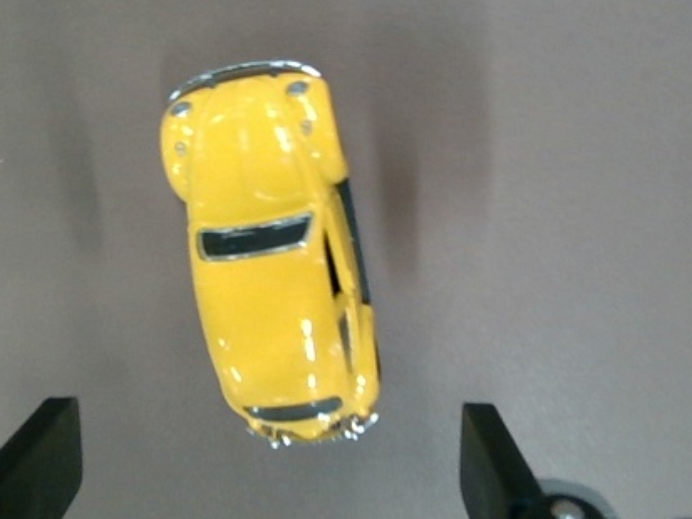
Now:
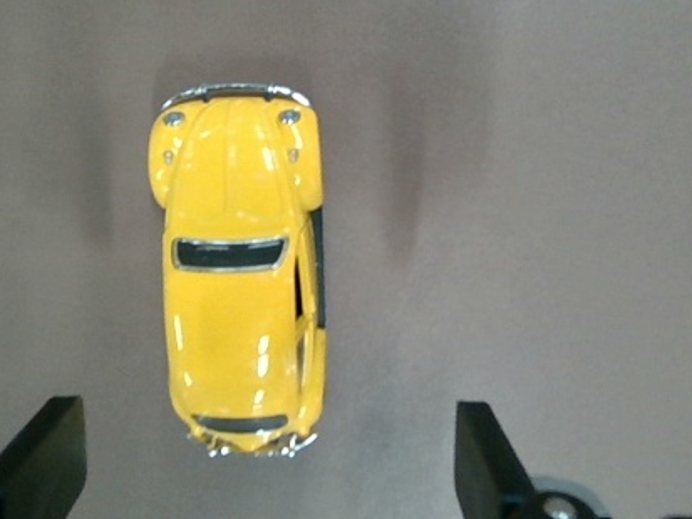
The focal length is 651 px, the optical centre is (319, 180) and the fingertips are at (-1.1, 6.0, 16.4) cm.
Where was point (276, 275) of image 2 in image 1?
[306, 253]
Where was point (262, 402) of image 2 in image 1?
[315, 386]
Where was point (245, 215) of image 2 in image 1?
[265, 196]
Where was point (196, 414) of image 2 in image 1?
[249, 406]
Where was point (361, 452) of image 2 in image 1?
[424, 431]
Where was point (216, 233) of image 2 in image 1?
[239, 219]
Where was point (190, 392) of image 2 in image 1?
[240, 386]
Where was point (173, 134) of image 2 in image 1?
[183, 124]
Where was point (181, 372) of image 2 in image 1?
[227, 367]
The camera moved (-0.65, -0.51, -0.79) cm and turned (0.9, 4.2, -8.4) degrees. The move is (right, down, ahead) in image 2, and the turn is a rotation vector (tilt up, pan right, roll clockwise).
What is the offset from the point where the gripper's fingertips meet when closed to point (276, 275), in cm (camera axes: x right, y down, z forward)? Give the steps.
In image 1: (306, 253)
Lens distortion: small
Corrected for the turn = (306, 253) rotated by (-0.9, -4.2, 8.4) degrees = (247, 258)
Shift in x = 247 − 276 = -29 px
Pixels from centre = 247 − 319 = -72 px
Depth = (focal length × move right − pixels from centre × move ahead) ÷ shift = (651 × (-0.65) − (-72) × (-0.79)) ÷ (-29) = (-423.15 − 56.88) ÷ (-29) = -480.03 ÷ (-29) = 16.6 cm
Right of the camera = (x − centre x) × depth ÷ focal length = (276 − 319) × 16.6 ÷ 651 = -1.1 cm
Down from the camera = (y − centre y) × depth ÷ focal length = (275 − 180) × 16.6 ÷ 651 = 2.4 cm
From the fingertips = (right, down, depth) − fingertips = (-1.1, 2.4, 16.6) − (-1.1, 6.0, 16.4) = (0.0, -3.6, 0.2) cm
If I closed now, would that point be between the fingertips? no
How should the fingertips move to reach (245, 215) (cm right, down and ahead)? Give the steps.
In image 1: (265, 196)
Lens distortion: small
Corrected for the turn = (265, 196) rotated by (-0.9, -4.2, 8.4) degrees = (214, 195)
Shift in x = 214 − 245 = -31 px
Pixels from centre = 214 − 319 = -105 px
Depth = (focal length × move right − pixels from centre × move ahead) ÷ shift = (651 × (-0.65) − (-105) × (-0.79)) ÷ (-31) = (-423.15 − 82.95) ÷ (-31) = -506.1 ÷ (-31) = 16.3 cm
Right of the camera = (x − centre x) × depth ÷ focal length = (245 − 319) × 16.3 ÷ 651 = -1.9 cm
Down from the camera = (y − centre y) × depth ÷ focal length = (215 − 180) × 16.3 ÷ 651 = 0.9 cm
From the fingertips = (right, down, depth) − fingertips = (-1.9, 0.9, 16.3) − (-1.1, 6.0, 16.4) = (-0.8, -5.1, -0.1) cm
If I closed now, would that point be between the fingertips? no
